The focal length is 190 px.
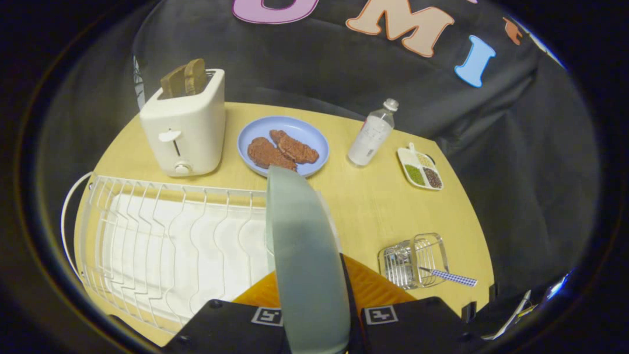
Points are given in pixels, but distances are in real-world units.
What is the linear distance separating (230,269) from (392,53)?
0.823m

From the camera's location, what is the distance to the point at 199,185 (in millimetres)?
329

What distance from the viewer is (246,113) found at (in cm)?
52.9

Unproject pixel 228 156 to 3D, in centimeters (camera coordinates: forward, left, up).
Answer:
(39.4, 19.2, 5.3)

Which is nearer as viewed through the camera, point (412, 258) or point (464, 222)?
point (412, 258)

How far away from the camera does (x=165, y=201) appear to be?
0.870 ft

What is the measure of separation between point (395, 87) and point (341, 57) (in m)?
0.257

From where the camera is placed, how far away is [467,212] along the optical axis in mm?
490

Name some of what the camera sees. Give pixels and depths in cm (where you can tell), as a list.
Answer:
- white wire dish rack (174, 240)
- spoon (449, 276)
- pale wood table (379, 200): 42.5 cm

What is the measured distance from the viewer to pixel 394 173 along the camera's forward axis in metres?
0.505

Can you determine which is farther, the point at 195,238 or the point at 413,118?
the point at 413,118

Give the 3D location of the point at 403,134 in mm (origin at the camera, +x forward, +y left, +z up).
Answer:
(702, -360, 205)

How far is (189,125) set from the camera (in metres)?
0.236

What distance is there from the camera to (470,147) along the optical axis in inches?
33.04

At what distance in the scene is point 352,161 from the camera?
47.1 cm

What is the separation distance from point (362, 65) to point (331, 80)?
0.455 ft

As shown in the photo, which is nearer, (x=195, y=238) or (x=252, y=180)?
(x=195, y=238)

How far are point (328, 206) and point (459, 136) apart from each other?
872 millimetres
